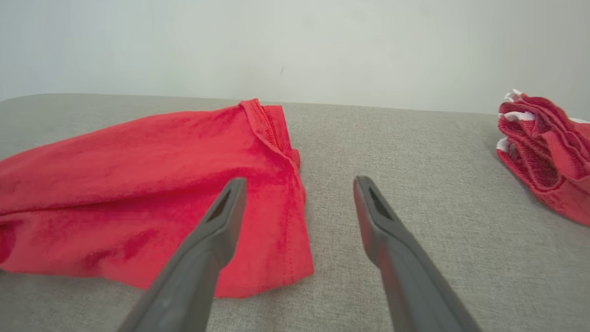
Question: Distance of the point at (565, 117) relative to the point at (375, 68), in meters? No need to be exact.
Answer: 0.36 meters

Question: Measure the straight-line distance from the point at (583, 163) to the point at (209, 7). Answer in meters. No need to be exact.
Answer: 0.60 meters

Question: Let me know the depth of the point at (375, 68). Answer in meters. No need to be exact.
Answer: 0.52 meters

